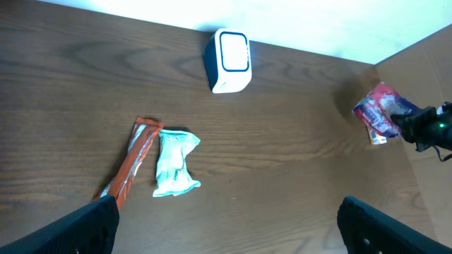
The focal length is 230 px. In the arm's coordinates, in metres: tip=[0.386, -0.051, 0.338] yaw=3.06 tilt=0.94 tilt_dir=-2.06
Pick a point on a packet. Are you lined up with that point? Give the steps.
Packet: at (179, 141)
Where the gripper would land if lowered vertically: (125, 214)
Offset right in the picture: about 0.068 m
Offset up in the picture: about 0.127 m
Picture right, in the arm's axes = (cos(yaw), sin(yaw)) = (cos(3.06), sin(3.06)) = (-0.997, 0.082)
Picture up, in the arm's axes = (-sin(yaw), cos(yaw)) = (-0.082, -0.997)
Move = offset right * picture right + offset up * picture up = 0.068 * (-0.997, 0.082) + 0.127 * (-0.082, -0.997) = (-0.078, -0.121) m
Target = tip + move = (0.386, -0.051) + (-0.078, -0.121) = (0.308, -0.172) m
Length of the move = sqrt((-0.078)^2 + (-0.121)^2) = 0.144 m
Lined up (within 0.02 m)? 0.144 >= 0.02, so no
